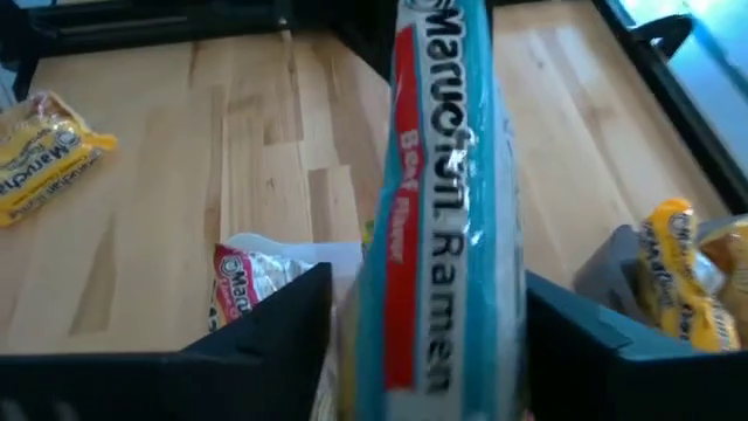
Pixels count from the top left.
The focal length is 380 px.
- lateral correction for the yellow packet at x=53, y=147: left
- measured depth of the yellow packet at x=53, y=147: 0.368 m
